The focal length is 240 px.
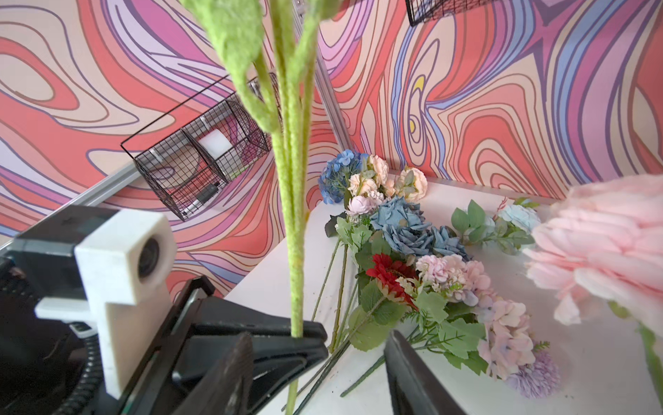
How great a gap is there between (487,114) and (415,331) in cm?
42.8

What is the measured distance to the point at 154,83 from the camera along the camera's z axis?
0.500 m

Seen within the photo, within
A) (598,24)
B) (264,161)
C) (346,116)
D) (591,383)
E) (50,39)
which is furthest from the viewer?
(346,116)

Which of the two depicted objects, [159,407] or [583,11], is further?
[583,11]

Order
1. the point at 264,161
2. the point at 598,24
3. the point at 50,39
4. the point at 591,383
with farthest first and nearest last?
the point at 264,161 → the point at 50,39 → the point at 598,24 → the point at 591,383

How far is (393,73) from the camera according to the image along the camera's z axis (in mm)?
601

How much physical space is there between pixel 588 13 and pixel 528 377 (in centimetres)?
45.5

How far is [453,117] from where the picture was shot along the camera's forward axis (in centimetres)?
56.3

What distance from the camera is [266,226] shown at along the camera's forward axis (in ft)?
2.501

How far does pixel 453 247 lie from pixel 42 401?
431 millimetres

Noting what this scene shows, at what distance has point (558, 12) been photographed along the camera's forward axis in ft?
1.204

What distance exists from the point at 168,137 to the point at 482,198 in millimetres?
725

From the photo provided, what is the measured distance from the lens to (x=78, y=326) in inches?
4.10

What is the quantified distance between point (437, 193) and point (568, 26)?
13.42 inches

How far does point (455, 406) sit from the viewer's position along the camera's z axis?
2.45 inches

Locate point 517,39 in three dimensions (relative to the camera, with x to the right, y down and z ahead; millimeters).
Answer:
(306, -260, 413)

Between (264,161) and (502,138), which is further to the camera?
(264,161)

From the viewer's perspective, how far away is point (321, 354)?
0.461ft

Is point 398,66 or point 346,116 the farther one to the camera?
point 346,116

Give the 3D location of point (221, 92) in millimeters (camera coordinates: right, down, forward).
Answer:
(-277, -268, 578)

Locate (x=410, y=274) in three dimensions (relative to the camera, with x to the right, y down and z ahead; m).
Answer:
(0.127, 0.103, 0.397)

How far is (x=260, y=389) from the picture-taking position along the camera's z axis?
0.468 feet

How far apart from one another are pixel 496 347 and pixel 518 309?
0.170 ft
